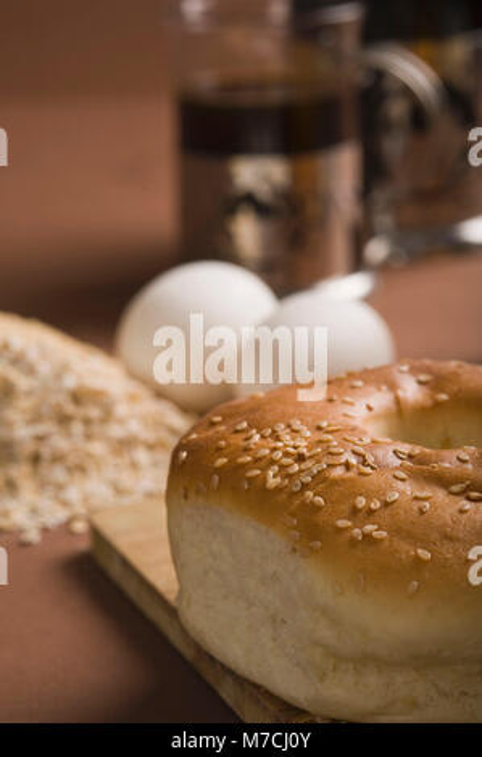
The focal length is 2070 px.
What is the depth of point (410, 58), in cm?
65.6
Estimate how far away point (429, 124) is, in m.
0.669
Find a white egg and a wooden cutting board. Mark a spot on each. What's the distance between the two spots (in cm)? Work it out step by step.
White egg: pixel (178, 308), depth ~ 57.1 cm
Wooden cutting board: pixel (157, 601), depth ~ 47.3 cm
Difference across the image ~ 7.0 cm
Depth difference = 57.1 - 47.3 = 9.8 cm
Total distance = sqrt(difference across the image**2 + depth difference**2) = sqrt(7.0**2 + 9.8**2) = 12.0 cm
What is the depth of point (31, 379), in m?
0.546
